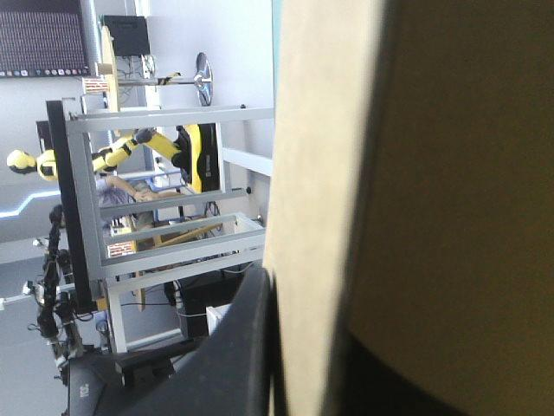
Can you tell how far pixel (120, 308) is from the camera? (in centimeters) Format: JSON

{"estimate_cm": 186.1}

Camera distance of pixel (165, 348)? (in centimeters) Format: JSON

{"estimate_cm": 159.7}

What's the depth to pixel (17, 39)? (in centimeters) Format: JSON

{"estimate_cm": 499.5}

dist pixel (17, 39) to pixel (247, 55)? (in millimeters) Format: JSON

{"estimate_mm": 3791}

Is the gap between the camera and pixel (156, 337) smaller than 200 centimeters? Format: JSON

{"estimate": false}

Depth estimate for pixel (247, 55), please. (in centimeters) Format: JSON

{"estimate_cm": 259.9}

